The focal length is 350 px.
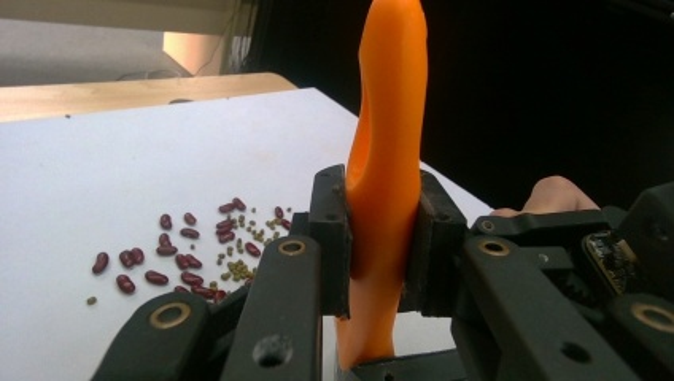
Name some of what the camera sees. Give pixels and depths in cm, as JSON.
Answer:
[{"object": "handle", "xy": [385, 151], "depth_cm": 7.9}, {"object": "beans", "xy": [182, 262], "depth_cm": 26.5}]

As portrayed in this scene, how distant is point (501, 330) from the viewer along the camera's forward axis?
5.6 cm

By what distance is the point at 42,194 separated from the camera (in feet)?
0.89

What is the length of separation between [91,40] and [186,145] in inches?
61.41

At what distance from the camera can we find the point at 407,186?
3.19 inches

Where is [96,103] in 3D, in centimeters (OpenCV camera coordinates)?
(-29.4, -10.6, 41.7)

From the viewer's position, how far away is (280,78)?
0.68m

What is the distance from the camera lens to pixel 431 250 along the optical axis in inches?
3.09

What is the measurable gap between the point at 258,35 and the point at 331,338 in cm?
140.8

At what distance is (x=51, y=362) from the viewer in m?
0.19

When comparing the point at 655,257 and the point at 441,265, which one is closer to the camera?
the point at 441,265

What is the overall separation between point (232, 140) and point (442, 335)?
31.5cm

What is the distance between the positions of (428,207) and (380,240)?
0.01 m

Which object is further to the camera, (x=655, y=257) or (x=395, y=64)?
(x=655, y=257)

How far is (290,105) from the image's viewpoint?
55.8cm

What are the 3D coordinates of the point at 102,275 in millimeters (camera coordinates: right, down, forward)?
(-164, 59, 239)

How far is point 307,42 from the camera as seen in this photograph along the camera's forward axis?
1.21 meters

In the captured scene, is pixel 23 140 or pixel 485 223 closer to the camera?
pixel 485 223
